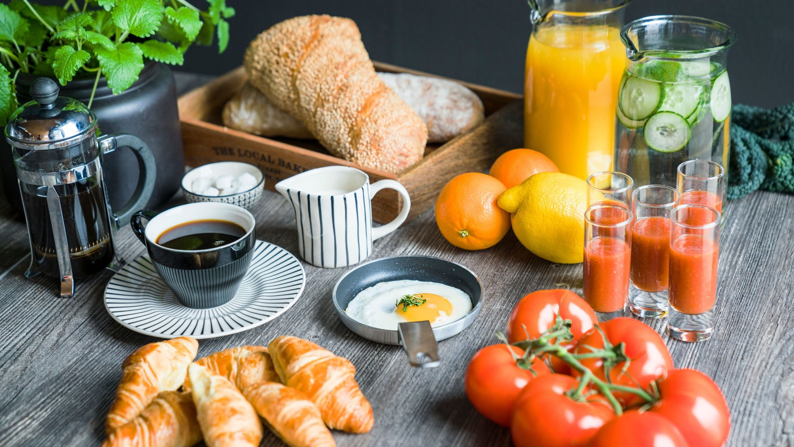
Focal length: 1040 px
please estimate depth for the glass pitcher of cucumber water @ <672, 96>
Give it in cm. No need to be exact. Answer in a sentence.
From the viewpoint of this photo, the glass pitcher of cucumber water @ <672, 96> is 87 centimetres away.
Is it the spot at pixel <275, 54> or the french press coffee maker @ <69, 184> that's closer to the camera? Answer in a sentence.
Looking at the spot at pixel <275, 54> and the french press coffee maker @ <69, 184>, what sits nearer the lens is the french press coffee maker @ <69, 184>.
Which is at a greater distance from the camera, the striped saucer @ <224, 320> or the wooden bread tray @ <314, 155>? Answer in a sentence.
Depth comparison of the striped saucer @ <224, 320> and the wooden bread tray @ <314, 155>: the farther is the wooden bread tray.
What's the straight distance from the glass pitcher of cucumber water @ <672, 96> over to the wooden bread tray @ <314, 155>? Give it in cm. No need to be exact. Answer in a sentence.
The distance separating the glass pitcher of cucumber water @ <672, 96> and the wooden bread tray @ <314, 155> is roughly 34 centimetres.
